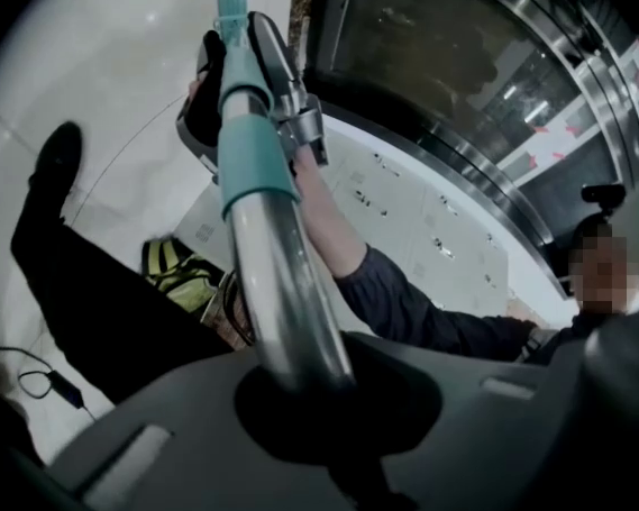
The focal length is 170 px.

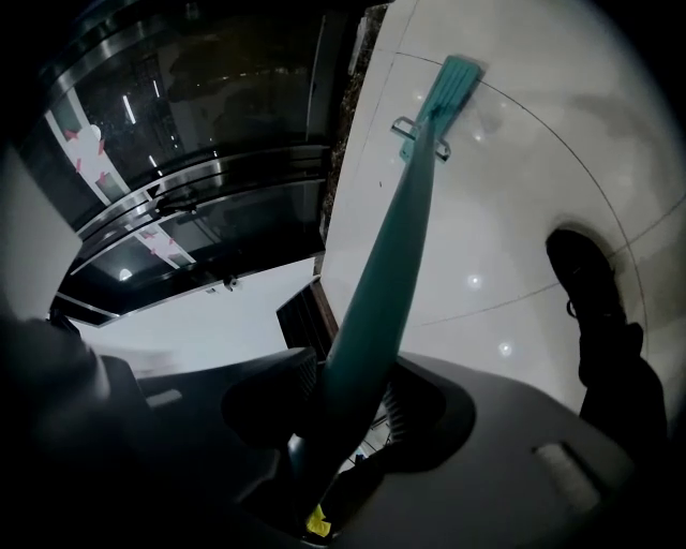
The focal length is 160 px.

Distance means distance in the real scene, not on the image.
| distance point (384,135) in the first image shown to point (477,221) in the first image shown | 76.1 cm |
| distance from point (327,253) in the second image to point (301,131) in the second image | 105.2 cm |
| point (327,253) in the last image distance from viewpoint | 156.5 cm |
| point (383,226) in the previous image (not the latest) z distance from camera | 67.6 cm |
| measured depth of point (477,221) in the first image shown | 78.7 cm |
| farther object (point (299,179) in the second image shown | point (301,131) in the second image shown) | point (299,179) in the second image shown |
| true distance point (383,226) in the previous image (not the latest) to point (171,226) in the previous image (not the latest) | 82.4 cm |
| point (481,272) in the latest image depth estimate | 34.3 cm |
